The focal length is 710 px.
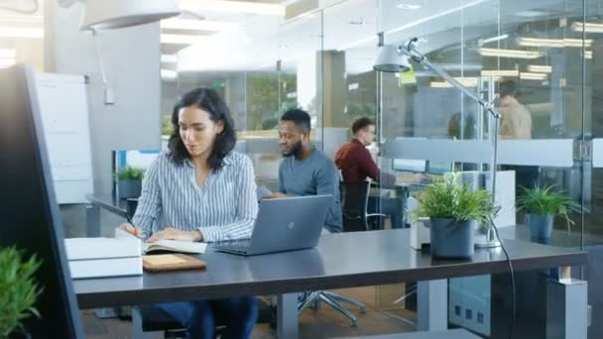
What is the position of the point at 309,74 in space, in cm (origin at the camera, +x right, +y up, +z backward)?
(9, 103, -775)

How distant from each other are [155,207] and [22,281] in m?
2.04

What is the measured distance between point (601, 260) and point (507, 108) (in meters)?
0.94

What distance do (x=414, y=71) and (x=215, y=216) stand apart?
2520 millimetres

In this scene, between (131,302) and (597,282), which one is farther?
(597,282)

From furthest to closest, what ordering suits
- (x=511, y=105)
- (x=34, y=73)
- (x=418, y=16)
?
1. (x=418, y=16)
2. (x=511, y=105)
3. (x=34, y=73)

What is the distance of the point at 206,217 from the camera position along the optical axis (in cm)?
267

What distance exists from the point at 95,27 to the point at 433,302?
1.63 meters

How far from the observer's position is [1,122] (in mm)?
849

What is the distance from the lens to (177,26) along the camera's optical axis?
28.5ft

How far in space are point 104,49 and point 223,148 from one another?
8.56 ft

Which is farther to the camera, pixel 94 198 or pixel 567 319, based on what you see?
pixel 94 198

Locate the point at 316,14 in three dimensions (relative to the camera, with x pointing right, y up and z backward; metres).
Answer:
(0.16, 1.58, -7.22)

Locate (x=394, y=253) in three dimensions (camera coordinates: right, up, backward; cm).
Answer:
(28, -25, -214)

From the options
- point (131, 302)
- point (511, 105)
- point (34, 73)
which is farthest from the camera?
point (511, 105)

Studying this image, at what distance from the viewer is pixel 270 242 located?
2.06 m

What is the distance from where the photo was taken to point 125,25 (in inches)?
105

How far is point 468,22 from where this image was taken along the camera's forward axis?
4309mm

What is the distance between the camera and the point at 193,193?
2670 millimetres

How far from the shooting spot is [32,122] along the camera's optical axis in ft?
2.72

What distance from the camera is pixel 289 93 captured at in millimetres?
8156

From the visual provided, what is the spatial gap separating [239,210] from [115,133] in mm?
2596
